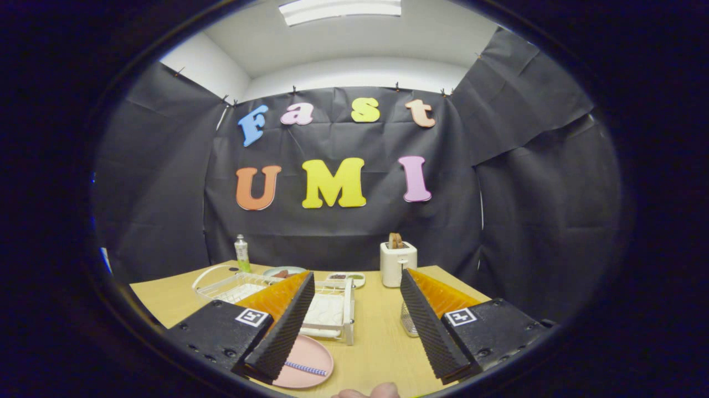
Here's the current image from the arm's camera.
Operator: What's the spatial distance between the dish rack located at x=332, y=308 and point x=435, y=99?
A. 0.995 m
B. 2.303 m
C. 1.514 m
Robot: C
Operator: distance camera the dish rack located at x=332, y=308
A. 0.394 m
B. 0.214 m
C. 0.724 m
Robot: A
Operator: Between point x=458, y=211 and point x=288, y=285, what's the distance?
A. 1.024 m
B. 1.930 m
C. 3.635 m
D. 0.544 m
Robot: A
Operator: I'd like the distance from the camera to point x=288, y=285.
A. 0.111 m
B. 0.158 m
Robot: A
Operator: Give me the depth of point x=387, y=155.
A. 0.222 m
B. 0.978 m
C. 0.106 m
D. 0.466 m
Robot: B
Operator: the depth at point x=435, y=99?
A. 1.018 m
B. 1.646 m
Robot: A
